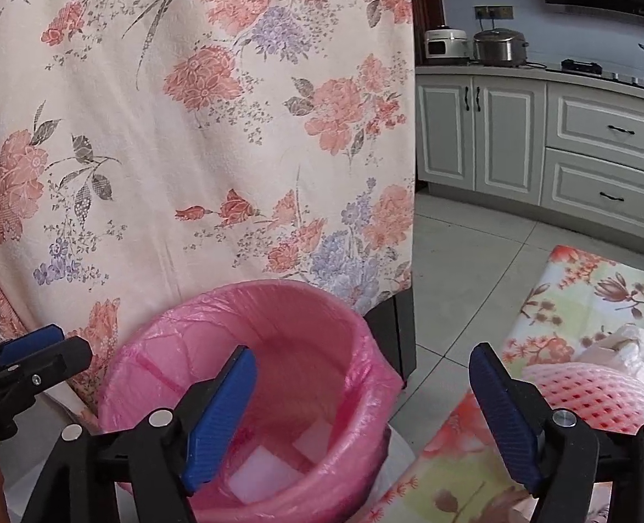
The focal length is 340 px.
Please give distance of the surface at column 401, row 305 from the surface at column 229, row 175. Measure in centimetres. Tell me briefly.
Answer: 51.9 cm or so.
Camera-to-surface at column 335, row 103 range? Measure in centimetres. Tell me briefly.
Answer: Close to 43.7 cm.
In terms of depth, which comes first from the camera: the surface at column 229, row 175 or the surface at column 401, row 305? Tell me briefly.
Answer: The nearer one is the surface at column 229, row 175.
How far away does the surface at column 388, row 464 sit from the point where this was shot? Measure in centimetres. Tell me briefly.
Answer: Somewhere near 26.7 cm.
Please report the distance between the lens and the surface at column 503, row 320. Measure in centimetres. Tell me briefly.
Answer: Looks like 105.1 cm.
Between the surface at column 201, row 38 and the surface at column 529, row 45, which is at greater depth? Tell me briefly.
Answer: It would be the surface at column 529, row 45.
how far is the surface at column 388, row 464 from the surface at column 529, row 45 in real life
Measure in centimetres. Tell me briefly.
Answer: Best guess: 214.0 cm.
Using depth, how far is the surface at column 201, row 38 from the surface at column 503, row 320? Measure in centimetres. Tell me briefly.
Answer: Around 116.9 cm.
